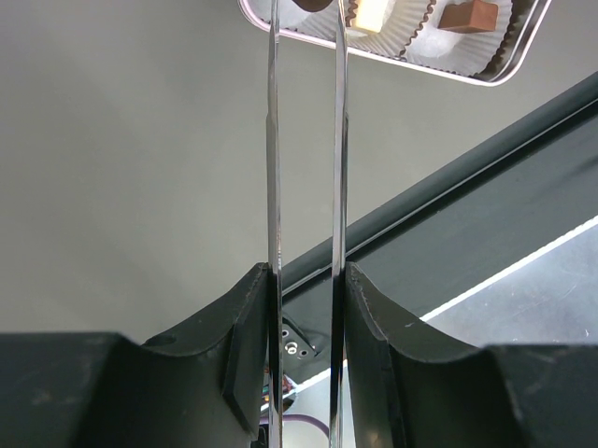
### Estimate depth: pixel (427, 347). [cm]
6.8

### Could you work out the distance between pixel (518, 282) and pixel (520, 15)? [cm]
29.3

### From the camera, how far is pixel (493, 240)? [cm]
37.7

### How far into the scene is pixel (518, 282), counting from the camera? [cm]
41.5

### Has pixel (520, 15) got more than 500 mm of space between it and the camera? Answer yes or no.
No.

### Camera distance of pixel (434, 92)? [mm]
289

